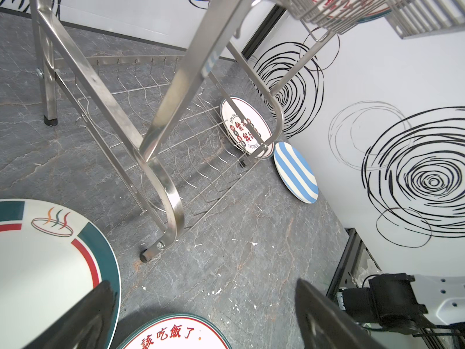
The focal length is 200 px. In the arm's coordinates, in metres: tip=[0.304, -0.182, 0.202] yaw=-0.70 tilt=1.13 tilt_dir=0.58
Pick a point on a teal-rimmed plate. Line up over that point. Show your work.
Teal-rimmed plate: pixel (4, 272)
Where the gripper would land: (117, 305)
Offset right in the picture ≈ -0.114 m
Offset up in the picture ≈ 0.024 m
Picture right, in the arm's axes = (cos(yaw), sin(yaw)) = (cos(-0.70), sin(-0.70)) = (0.765, -0.644)
Picture up, in the arm's axes = (-sin(yaw), cos(yaw)) = (0.644, 0.765)
Move = offset right · picture right + offset up · picture up = -0.114 · (0.765, -0.644) + 0.024 · (0.644, 0.765) = (-0.072, 0.092) m
Goal = tip + move = (0.304, -0.182) + (-0.072, 0.092) = (0.232, -0.090) m
Length of the move = √((-0.072)² + 0.092²) = 0.117 m
Lined up before moving (within 0.02 m)? 0.117 ≥ 0.02, so no
